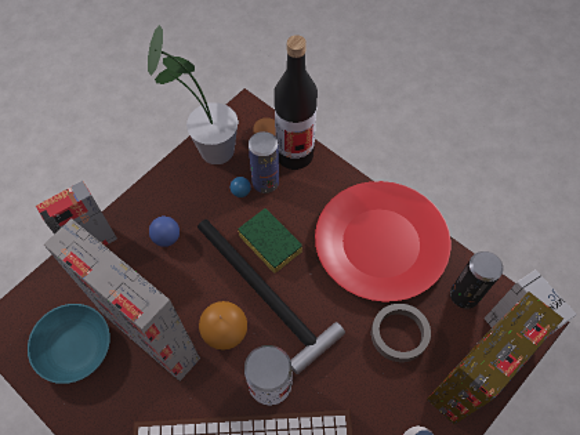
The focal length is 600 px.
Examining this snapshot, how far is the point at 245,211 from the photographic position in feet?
3.795

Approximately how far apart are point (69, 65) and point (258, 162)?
1710 millimetres

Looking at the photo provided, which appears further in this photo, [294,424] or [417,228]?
[417,228]

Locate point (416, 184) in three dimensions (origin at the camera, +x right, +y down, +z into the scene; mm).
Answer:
(456, -117, 2191)

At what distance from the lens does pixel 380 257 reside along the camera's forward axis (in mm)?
1106

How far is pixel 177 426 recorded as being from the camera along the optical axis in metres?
0.945

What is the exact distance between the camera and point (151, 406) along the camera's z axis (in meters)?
0.976

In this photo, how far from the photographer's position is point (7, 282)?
2.004m

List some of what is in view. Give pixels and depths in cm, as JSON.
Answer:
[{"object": "sponge", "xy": [269, 240], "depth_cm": 109.3}, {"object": "box", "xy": [79, 210], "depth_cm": 99.6}]

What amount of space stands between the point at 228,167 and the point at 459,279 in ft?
1.628

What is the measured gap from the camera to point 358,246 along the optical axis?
111.6 centimetres

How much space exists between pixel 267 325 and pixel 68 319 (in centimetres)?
35.6

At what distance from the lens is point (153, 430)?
3.088ft

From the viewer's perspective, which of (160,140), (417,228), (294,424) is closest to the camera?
(294,424)

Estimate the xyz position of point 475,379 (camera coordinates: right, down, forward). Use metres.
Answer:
(0.248, 0.216, 0.791)

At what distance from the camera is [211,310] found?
3.232 ft

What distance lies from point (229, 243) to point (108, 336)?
0.280 m
